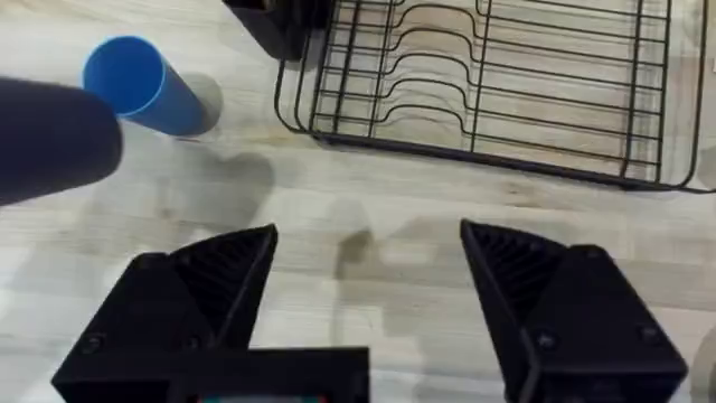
Operator: Width of the blue cup please. [cm]
Robot: 6.1
Operator: need distance the rack @ (481, 91) to the blue cup @ (141, 77)
[cm]
Robot: 36.4
Operator: From this vantage point, how far off is the blue cup? [cm]
Robot: 42.7
Operator: Estimate the camera's range to the rack. [cm]
Robot: 45.5
